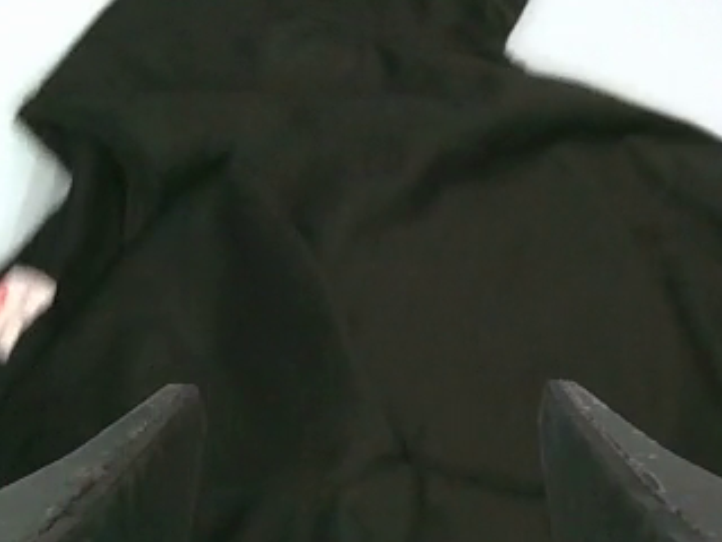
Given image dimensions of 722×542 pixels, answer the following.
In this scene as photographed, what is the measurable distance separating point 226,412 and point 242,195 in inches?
3.89

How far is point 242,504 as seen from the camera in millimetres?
348

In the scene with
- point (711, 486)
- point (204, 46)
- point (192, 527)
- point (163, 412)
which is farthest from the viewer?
point (204, 46)

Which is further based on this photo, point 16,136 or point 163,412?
point 16,136

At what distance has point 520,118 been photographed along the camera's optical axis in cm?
45.9

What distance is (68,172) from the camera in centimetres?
38.2

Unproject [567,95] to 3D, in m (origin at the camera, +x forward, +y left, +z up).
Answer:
(0.473, -0.111, 0.094)

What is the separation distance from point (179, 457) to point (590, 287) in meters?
0.340

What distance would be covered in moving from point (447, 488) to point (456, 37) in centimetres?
24.5

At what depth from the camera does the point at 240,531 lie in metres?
0.344

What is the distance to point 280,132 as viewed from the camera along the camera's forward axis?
1.375 feet

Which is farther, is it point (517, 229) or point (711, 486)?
point (517, 229)

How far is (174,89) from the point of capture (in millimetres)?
412

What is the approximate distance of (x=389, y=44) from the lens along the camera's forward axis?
46.5 cm

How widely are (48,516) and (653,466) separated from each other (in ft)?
0.223

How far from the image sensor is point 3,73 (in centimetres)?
39.6

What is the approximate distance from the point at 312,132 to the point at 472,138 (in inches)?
3.24

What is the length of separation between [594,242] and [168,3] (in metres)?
0.244

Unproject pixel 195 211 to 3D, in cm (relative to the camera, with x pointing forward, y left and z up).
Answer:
(39.0, 7.3, 2.7)

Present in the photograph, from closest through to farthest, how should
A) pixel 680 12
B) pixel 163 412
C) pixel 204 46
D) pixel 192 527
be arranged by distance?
pixel 163 412 → pixel 192 527 → pixel 204 46 → pixel 680 12

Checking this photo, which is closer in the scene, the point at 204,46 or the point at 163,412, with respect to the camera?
the point at 163,412

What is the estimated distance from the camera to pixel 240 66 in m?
0.431

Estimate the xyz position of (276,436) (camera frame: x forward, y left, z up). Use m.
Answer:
(0.363, 0.035, -0.068)
